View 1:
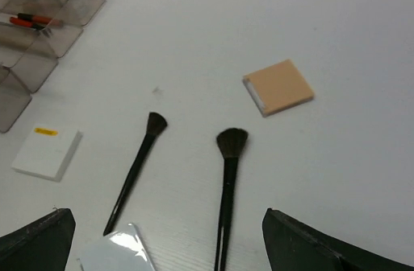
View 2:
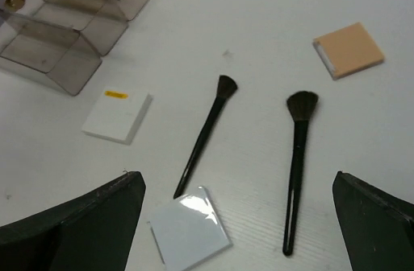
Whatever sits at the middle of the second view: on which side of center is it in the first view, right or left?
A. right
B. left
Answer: B
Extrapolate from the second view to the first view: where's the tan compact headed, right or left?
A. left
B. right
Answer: A
